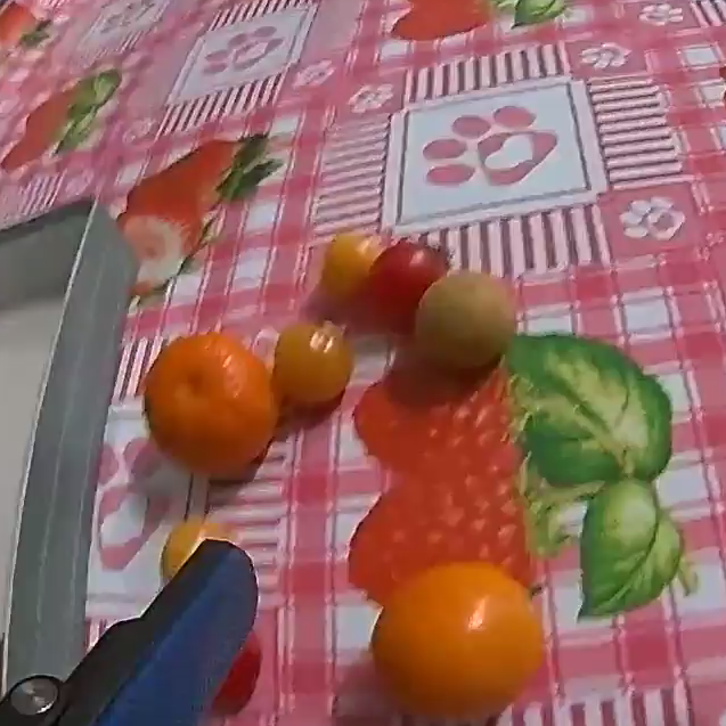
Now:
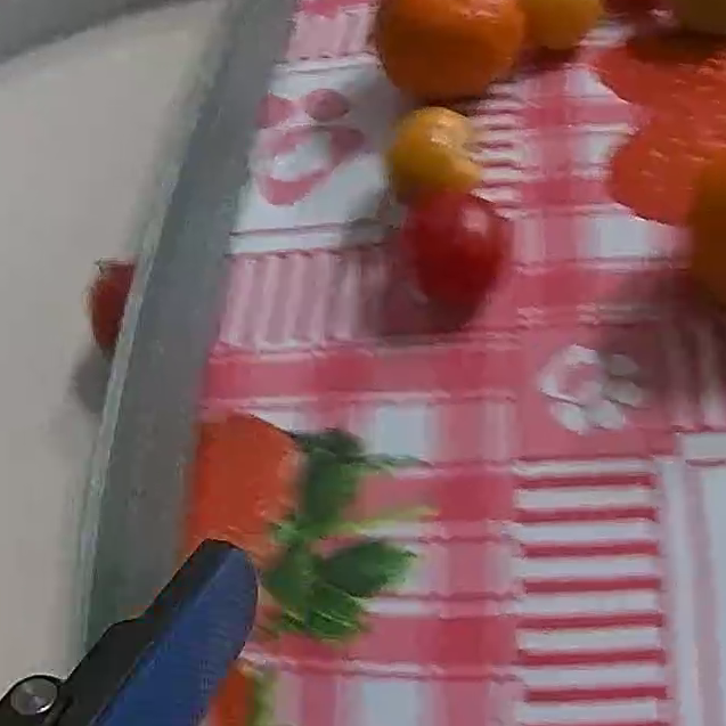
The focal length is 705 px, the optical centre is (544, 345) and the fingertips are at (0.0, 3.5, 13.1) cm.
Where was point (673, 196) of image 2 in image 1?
[407, 584]
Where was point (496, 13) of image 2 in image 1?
[239, 403]
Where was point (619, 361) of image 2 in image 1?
out of view
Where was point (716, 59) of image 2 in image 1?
[474, 396]
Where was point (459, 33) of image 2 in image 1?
[208, 431]
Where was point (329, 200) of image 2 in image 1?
[147, 569]
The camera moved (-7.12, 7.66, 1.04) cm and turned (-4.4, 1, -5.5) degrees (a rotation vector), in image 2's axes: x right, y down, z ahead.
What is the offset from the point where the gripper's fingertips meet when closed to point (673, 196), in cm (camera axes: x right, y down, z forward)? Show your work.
Match in image 1: (407, 584)
Lens distortion: large, but it has little effect on this depth
Corrected for the turn = (407, 584) rotated by (4.4, -1, 5.5) degrees = (378, 512)
Parallax in y = 512 − 196 = 316 px
Pixels from centre = 512 − 345 = 167 px
Depth = (focal length × move down − pixels from centre × move ahead) ÷ parallax = (705 × 7.66 − 167 × 1.04) ÷ 316 = (5400.3 − 173.68) ÷ 316 = 5226.62 ÷ 316 = 16.5 cm
Right of the camera = (x − centre x) × depth ÷ focal length = (673 − 544) × 16.5 ÷ 705 = 3.0 cm
Down from the camera = (y − centre y) × depth ÷ focal length = (196 − 345) × 16.5 ÷ 705 = -3.5 cm
Offset = (right, down, depth) − fingertips = (3.0, -3.5, 16.5) − (0.0, 3.5, 13.1) = (3.0, -7.0, 3.4) cm
If I closed now, would that point be between the fingertips? no
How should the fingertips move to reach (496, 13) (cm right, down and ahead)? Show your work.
Match in image 1: (239, 403)
Lens distortion: too large to triangulate
Estimated depth ≈ 15.9 cm
Right of the camera ≈ -1.2 cm
Down from the camera ≈ -8.2 cm
Offset = (right, down, depth) − fingertips = (-1.2, -8.2, 15.9) − (0.0, 3.5, 13.1) = (-1.2, -11.7, 2.8) cm
If I closed now, would that point be between the fingertips? no
